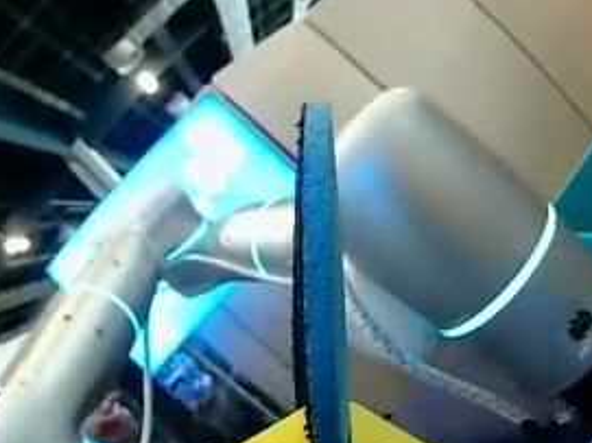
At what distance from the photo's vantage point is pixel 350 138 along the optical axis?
21.8 cm

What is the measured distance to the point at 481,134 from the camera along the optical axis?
7.396 ft

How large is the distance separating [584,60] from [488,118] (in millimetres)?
742

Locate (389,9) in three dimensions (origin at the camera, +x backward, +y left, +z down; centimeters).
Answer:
(-222.6, -47.9, -113.0)

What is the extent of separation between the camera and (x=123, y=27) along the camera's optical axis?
5469mm

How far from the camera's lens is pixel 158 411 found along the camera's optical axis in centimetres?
214.7

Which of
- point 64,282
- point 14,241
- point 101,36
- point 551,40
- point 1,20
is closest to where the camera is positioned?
point 64,282

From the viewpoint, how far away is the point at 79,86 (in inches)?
238.58

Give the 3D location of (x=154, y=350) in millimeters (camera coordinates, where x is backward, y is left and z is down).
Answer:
(-1798, 596, 528)

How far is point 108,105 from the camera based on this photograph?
20.489 ft

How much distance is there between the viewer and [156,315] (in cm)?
180.3

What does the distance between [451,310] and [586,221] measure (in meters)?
0.69

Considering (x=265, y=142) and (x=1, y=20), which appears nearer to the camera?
(x=265, y=142)

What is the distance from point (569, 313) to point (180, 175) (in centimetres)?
176.4

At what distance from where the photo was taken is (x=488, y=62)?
7.351 feet

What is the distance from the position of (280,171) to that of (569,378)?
5.644 feet

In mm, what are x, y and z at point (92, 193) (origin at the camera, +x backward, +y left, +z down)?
(-6558, 3113, -449)

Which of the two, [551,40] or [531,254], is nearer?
[531,254]

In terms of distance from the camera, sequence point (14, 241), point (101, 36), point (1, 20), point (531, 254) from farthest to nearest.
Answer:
point (14, 241) > point (101, 36) > point (1, 20) > point (531, 254)

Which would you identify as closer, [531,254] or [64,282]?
[531,254]

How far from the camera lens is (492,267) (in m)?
0.20

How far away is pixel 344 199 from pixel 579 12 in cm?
271.0

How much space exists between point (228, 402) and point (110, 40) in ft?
17.13
